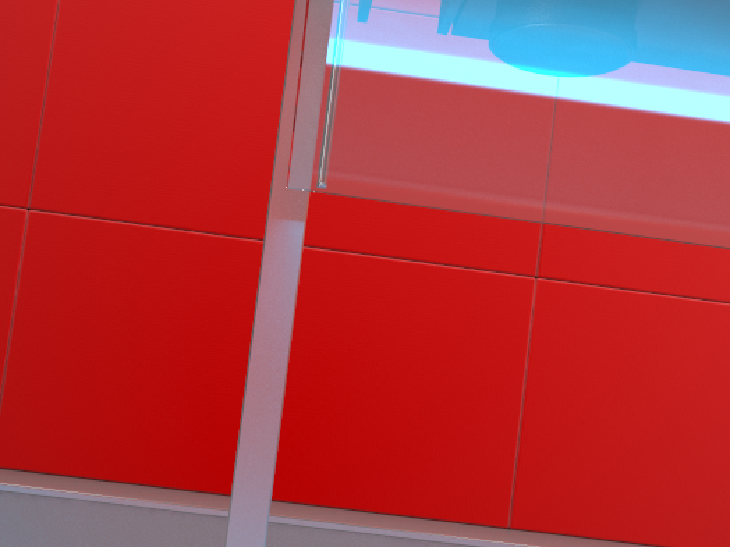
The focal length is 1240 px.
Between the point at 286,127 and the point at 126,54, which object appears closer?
the point at 286,127

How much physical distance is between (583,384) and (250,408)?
1.75m

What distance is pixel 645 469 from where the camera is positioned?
2419mm

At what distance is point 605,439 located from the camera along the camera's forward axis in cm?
242

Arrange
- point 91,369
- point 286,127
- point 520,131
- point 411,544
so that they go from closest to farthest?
point 520,131
point 286,127
point 411,544
point 91,369

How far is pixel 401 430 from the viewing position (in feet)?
7.83

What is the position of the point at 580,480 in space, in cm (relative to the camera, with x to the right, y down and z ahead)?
(42, 41, 240)

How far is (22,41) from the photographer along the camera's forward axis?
2.44 meters

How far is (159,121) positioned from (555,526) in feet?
3.63

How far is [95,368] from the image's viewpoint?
2.36 m

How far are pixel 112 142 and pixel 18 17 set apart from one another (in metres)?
0.31

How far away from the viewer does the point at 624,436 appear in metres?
2.43

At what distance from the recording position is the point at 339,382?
94.2 inches

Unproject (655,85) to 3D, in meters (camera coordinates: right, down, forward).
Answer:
(0.11, -0.07, 0.49)

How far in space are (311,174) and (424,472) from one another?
1.75 meters

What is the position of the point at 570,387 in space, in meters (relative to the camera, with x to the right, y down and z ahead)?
(0.41, 0.23, 2.43)

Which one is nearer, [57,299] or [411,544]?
[411,544]

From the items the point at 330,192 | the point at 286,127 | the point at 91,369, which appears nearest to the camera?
the point at 330,192

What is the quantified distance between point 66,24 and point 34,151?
259 mm

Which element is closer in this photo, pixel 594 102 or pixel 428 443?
pixel 594 102

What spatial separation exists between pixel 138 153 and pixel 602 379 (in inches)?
39.8

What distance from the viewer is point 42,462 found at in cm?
232

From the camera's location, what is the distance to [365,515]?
7.00ft
